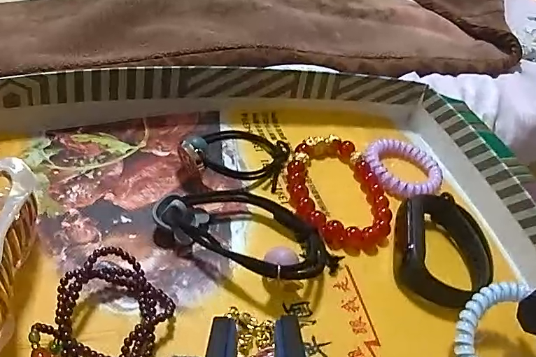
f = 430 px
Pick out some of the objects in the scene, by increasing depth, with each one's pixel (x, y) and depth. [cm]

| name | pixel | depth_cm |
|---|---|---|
| black hair tie | [180, 218] | 18.3 |
| red bead bracelet | [336, 235] | 20.5 |
| black hair tie | [193, 150] | 21.6 |
| purple coil hair tie | [373, 155] | 25.4 |

